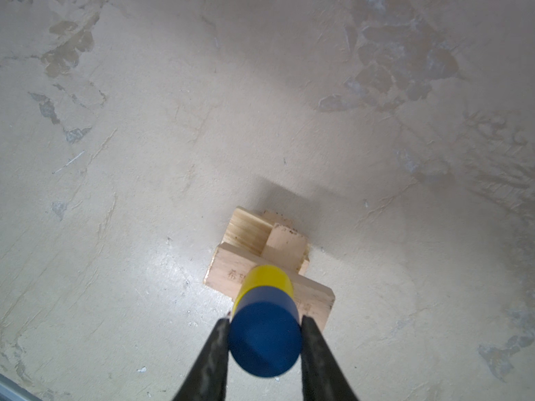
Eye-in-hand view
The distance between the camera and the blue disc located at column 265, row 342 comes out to 3.6 inches.
